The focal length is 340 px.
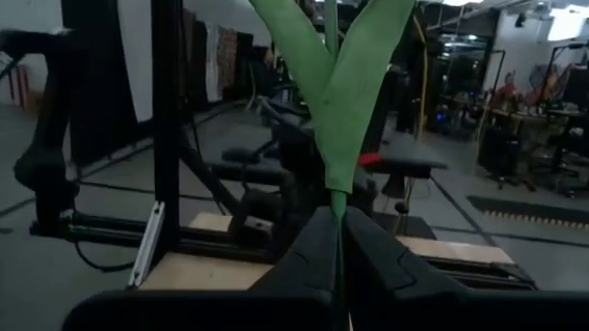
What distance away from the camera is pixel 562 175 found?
3.950 m

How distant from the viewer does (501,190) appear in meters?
3.606

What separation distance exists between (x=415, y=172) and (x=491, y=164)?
12.818 ft

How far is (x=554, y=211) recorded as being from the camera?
3.153 m

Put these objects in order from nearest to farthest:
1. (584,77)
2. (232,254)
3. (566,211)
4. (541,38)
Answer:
(232,254) < (566,211) < (584,77) < (541,38)

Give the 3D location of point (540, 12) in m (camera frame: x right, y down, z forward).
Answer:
(3.295, -2.044, 4.349)

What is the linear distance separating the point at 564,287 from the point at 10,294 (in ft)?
9.920

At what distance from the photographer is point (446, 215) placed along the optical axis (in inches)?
114.11

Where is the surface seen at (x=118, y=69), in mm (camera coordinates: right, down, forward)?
(-1613, -890, 3154)

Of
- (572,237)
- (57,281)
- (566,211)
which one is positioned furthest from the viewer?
(566,211)

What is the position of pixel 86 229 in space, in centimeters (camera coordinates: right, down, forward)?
(-41.9, 13.0, 69.7)

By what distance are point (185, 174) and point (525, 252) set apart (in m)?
2.627

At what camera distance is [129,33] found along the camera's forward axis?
318.4cm

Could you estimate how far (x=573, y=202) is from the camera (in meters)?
3.402

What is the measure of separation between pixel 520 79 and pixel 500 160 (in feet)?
4.558

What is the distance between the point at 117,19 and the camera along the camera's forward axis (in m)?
3.044

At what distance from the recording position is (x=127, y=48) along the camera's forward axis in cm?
319.2

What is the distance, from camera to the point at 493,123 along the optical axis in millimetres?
4373

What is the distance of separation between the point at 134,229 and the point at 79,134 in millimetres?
2698

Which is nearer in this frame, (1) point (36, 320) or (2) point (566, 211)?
(1) point (36, 320)

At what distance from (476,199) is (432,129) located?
231.8 cm

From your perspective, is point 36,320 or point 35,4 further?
point 35,4

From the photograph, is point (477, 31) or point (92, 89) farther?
point (477, 31)
